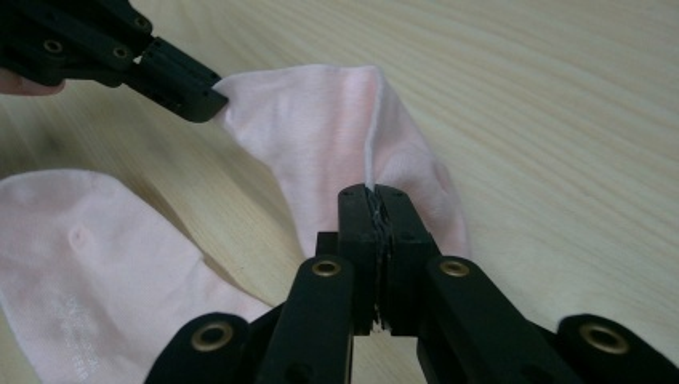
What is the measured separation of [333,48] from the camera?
22.6 cm

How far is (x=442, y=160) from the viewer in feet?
0.585

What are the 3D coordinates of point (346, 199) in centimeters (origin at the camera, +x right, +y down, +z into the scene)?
(0.2, 0.2, 9.3)

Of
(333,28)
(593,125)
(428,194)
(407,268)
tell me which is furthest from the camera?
(333,28)

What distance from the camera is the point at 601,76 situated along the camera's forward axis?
0.188 meters

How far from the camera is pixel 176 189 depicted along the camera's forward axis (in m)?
0.193

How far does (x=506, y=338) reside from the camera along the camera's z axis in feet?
0.170

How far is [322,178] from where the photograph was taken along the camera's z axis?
0.124 m

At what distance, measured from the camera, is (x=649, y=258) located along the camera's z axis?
14.3cm

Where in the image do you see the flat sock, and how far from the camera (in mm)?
(96, 256), 175 mm

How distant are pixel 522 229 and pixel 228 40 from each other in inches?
8.71

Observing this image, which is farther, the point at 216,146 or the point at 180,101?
the point at 216,146

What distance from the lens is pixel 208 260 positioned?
17.0cm

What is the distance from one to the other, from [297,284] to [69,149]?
228 mm

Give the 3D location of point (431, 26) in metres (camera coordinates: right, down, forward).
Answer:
(0.060, -0.107, 0.223)

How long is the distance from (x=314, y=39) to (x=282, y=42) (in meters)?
0.022

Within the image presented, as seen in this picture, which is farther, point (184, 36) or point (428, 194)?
point (184, 36)

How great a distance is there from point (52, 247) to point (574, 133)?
0.889 ft
